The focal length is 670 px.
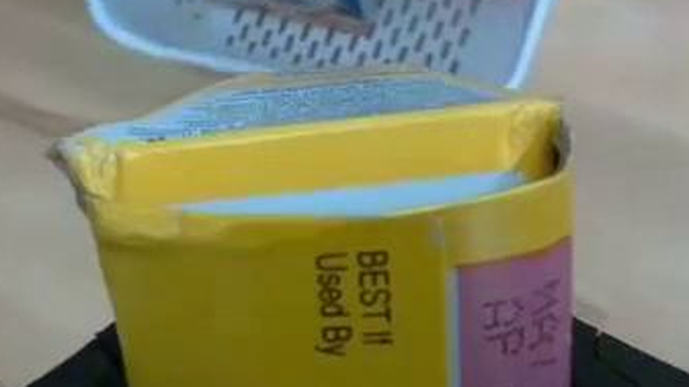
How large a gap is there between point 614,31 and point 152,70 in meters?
0.20

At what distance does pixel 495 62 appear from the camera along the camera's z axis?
0.28 metres

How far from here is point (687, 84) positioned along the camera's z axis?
0.890 feet

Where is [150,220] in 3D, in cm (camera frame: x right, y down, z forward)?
(-1.6, 0.2, 5.4)

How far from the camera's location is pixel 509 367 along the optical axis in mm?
58

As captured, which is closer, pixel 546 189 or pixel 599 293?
pixel 546 189

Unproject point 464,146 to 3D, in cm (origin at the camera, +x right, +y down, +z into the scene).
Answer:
(1.0, -0.4, 5.7)

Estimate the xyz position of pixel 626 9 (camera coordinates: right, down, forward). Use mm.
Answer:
(112, -74, 276)

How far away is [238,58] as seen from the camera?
29.3cm

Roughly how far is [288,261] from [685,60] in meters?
0.26

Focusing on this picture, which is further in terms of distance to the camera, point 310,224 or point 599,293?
point 599,293

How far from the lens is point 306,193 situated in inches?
2.20

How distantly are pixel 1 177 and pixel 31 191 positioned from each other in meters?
0.02

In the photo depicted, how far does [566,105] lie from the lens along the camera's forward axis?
0.28 metres

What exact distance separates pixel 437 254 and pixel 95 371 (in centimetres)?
3.7

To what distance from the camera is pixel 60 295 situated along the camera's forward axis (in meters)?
0.30

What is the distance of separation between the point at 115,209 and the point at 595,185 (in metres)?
0.25

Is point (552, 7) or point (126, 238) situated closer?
point (126, 238)

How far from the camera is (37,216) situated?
0.31m

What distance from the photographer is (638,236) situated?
0.27 m

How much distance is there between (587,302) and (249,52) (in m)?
0.17
